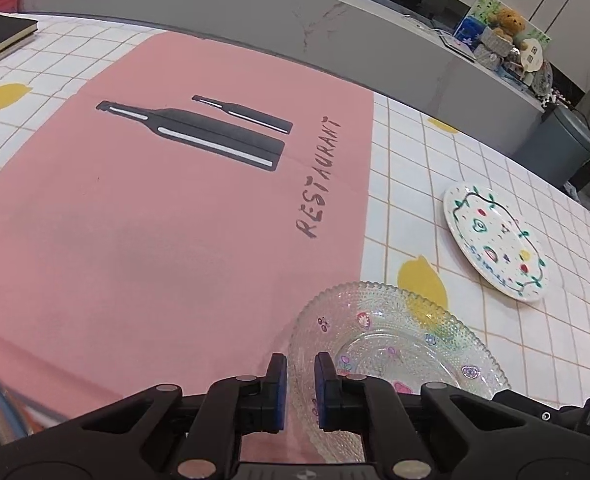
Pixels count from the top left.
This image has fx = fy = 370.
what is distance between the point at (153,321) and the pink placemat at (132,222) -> 7.3 centimeters
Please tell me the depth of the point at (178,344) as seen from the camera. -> 19.1 centimeters
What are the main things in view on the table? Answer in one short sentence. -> There is a pink placemat, a clear patterned glass dish and a small white plate with a colorful design on a tiled-pattern surface.
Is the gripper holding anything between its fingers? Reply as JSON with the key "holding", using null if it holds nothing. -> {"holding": null}
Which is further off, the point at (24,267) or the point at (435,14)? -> the point at (435,14)
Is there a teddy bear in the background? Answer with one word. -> Yes
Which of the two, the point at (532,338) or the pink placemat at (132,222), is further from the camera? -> the point at (532,338)
